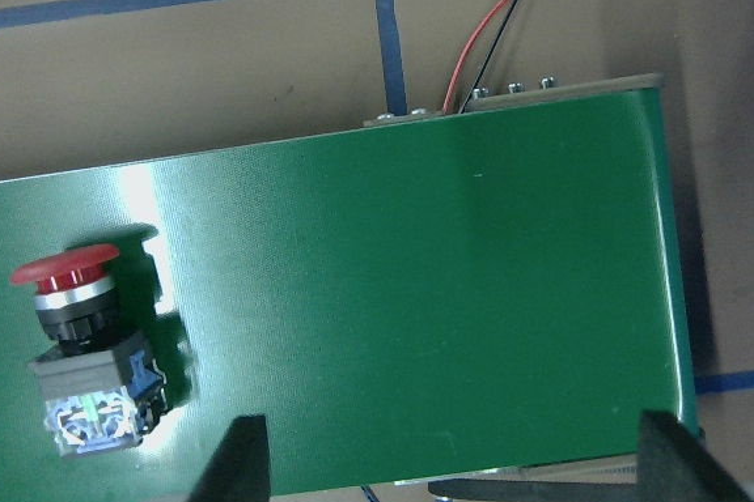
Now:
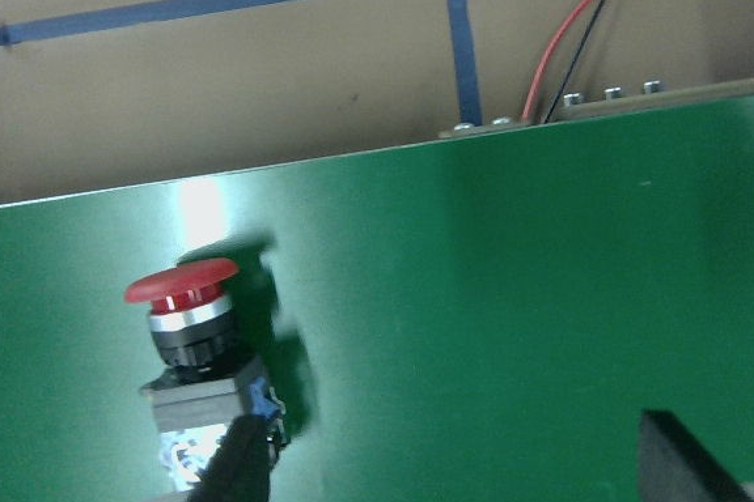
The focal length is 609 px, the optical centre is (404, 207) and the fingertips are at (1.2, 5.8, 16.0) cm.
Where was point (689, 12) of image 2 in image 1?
[588, 16]
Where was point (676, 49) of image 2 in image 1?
[577, 48]
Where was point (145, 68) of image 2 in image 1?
[89, 59]
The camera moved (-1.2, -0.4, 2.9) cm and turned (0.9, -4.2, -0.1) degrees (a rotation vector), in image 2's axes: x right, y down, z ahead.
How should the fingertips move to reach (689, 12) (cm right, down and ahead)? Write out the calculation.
Same point in image 1: (588, 16)
Lens distortion: small
Corrected for the turn = (588, 16) rotated by (-0.9, 4.2, 0.1) degrees = (637, 22)
Parallax in x = 637 - 689 = -52 px
Pixels from centre = 637 - 404 = 233 px
Depth = (focal length × move right - pixels from centre × move ahead) / parallax = (609 × (-1.2) - 233 × 2.9) / (-52) = (-730.8 - 675.7) / (-52) = -1406.5 / (-52) = 27.0 cm
Right of the camera = (x - centre x) × depth / focal length = (689 - 404) × 27.0 / 609 = 12.6 cm
Down from the camera = (y - centre y) × depth / focal length = (12 - 207) × 27.0 / 609 = -8.6 cm
Offset = (right, down, depth) - fingertips = (12.6, -8.6, 27.0) - (1.2, 5.8, 16.0) = (11.4, -14.4, 11.0) cm
If I closed now, would that point be between the fingertips? no
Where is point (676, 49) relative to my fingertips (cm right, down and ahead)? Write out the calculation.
Same point in image 1: (577, 48)
Lens distortion: small
Corrected for the turn = (577, 48) rotated by (-0.9, 4.2, 0.1) degrees = (626, 55)
Parallax in x = 626 - 676 = -50 px
Pixels from centre = 626 - 404 = 222 px
Depth = (focal length × move right - pixels from centre × move ahead) / parallax = (609 × (-1.2) - 222 × 2.9) / (-50) = (-730.8 - 643.8) / (-50) = -1374.6 / (-50) = 27.5 cm
Right of the camera = (x - centre x) × depth / focal length = (676 - 404) × 27.5 / 609 = 12.3 cm
Down from the camera = (y - centre y) × depth / focal length = (49 - 207) × 27.5 / 609 = -7.1 cm
Offset = (right, down, depth) - fingertips = (12.3, -7.1, 27.5) - (1.2, 5.8, 16.0) = (11.1, -12.9, 11.5) cm
If I closed now, would that point be between the fingertips? no
